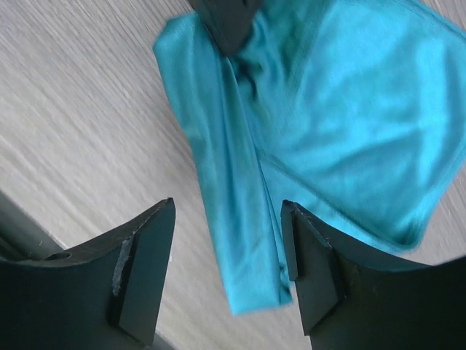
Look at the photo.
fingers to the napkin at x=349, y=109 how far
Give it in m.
approx. 0.131 meters
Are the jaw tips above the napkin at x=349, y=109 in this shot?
no
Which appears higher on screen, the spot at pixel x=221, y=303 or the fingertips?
the fingertips
